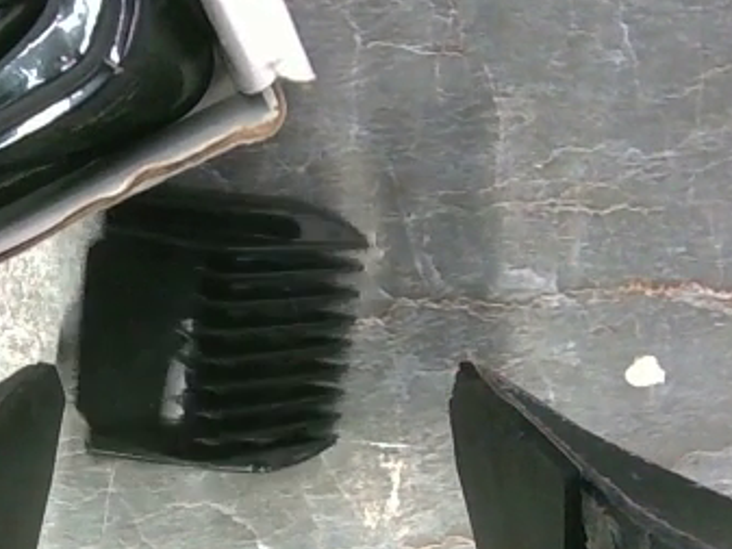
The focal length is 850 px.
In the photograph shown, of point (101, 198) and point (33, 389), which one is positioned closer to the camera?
point (101, 198)

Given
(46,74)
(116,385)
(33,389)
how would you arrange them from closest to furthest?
(46,74)
(33,389)
(116,385)

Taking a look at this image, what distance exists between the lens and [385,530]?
169mm

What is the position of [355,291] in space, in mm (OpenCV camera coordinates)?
(-2, 3, 150)

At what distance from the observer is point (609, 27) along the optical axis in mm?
149

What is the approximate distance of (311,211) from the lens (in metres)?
0.151

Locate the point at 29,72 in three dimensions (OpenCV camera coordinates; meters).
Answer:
(-0.036, -0.022, 0.088)

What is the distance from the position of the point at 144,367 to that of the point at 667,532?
94mm

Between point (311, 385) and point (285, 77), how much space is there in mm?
76

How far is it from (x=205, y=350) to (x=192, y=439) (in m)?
0.017

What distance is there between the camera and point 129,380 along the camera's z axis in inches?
5.83

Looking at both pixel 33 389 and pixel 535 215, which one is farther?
pixel 535 215

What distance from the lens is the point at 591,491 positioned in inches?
3.65

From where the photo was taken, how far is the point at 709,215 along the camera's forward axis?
159mm

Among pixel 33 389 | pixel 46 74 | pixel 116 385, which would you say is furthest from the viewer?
pixel 116 385

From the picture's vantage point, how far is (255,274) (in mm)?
145

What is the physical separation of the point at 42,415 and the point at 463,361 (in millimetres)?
76

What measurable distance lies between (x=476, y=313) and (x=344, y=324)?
0.026m

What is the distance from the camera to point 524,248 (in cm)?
15.7

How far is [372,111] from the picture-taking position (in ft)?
0.485

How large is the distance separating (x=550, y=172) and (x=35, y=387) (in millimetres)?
95

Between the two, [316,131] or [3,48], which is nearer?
[3,48]

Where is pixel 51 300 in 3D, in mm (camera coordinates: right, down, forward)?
(-57, 5, 150)
